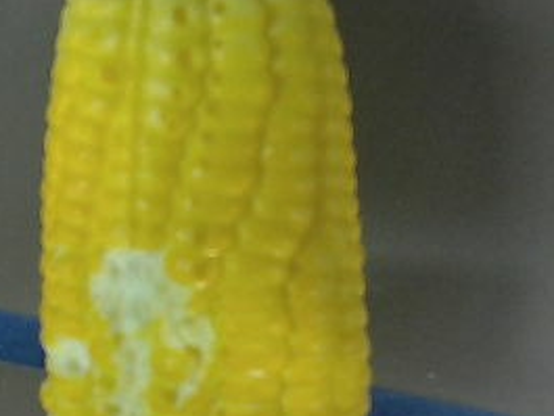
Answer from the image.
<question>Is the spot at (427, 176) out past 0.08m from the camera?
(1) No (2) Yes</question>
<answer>2</answer>
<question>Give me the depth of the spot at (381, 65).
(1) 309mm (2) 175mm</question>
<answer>2</answer>
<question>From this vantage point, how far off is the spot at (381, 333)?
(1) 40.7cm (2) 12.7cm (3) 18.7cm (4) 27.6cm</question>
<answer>3</answer>
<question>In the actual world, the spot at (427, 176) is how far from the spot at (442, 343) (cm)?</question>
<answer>3.2cm</answer>
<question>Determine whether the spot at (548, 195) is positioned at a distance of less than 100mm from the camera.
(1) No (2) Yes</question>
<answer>1</answer>
